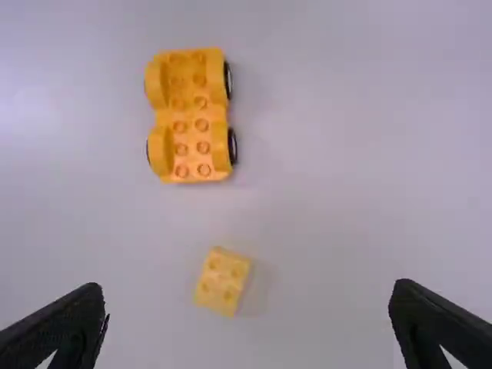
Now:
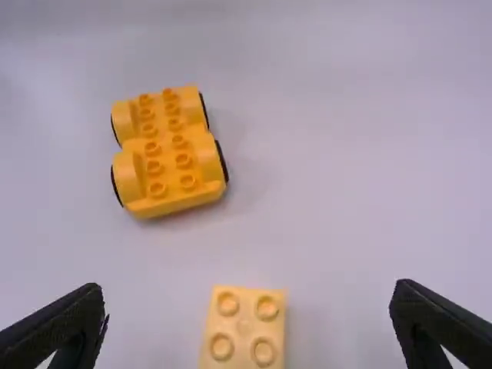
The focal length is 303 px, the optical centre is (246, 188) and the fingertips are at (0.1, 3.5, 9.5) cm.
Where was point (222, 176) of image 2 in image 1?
[229, 166]
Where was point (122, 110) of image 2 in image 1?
[154, 76]
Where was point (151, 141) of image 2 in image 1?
[178, 118]
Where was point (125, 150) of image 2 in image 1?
[157, 124]
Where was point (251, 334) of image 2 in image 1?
[225, 282]
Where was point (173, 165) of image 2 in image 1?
[194, 149]
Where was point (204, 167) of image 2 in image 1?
[216, 159]
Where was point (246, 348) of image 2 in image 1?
[221, 289]
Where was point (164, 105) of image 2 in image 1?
[192, 75]
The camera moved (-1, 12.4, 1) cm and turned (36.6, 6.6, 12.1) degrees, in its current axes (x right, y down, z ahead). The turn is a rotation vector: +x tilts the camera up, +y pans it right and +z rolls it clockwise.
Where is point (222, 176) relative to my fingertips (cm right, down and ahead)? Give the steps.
Match in image 1: (229, 166)
Lens distortion: small
Corrected for the turn = (229, 166) rotated by (-36.6, -6.6, -12.1) degrees = (205, 390)
Shift in y = 390 - 176 = 214 px
Pixels from centre = 390 - 188 = 202 px
Depth = (focal length * move down - pixels from centre * move ahead) / shift = (303 * 12.4 - 202 * 1) / 214 = (3757.2 - 202) / 214 = 3555.2 / 214 = 16.6 cm
Right of the camera = (x - centre x) * depth / focal length = (222 - 246) * 16.6 / 303 = -1.3 cm
Down from the camera = (y - centre y) * depth / focal length = (176 - 188) * 16.6 / 303 = -0.7 cm
From the fingertips = (right, down, depth) - fingertips = (-1.3, -0.7, 16.6) - (0.1, 3.5, 9.5) = (-1.4, -4.2, 7.1) cm
Between the fingers? no
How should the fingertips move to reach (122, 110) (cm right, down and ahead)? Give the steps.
Match in image 1: (154, 76)
Lens distortion: small
Corrected for the turn = (154, 76) rotated by (-36.6, -6.6, -12.1) degrees = (113, 302)
Shift in y = 302 - 110 = 192 px
Pixels from centre = 302 - 188 = 114 px
Depth = (focal length * move down - pixels from centre * move ahead) / shift = (303 * 12.4 - 114 * 1) / 192 = (3757.2 - 114) / 192 = 3643.2 / 192 = 19.0 cm
Right of the camera = (x - centre x) * depth / focal length = (122 - 246) * 19.0 / 303 = -7.8 cm
Down from the camera = (y - centre y) * depth / focal length = (110 - 188) * 19.0 / 303 = -4.9 cm
From the fingertips = (right, down, depth) - fingertips = (-7.8, -4.9, 19.0) - (0.1, 3.5, 9.5) = (-7.9, -8.4, 9.5) cm
Between the fingers? no
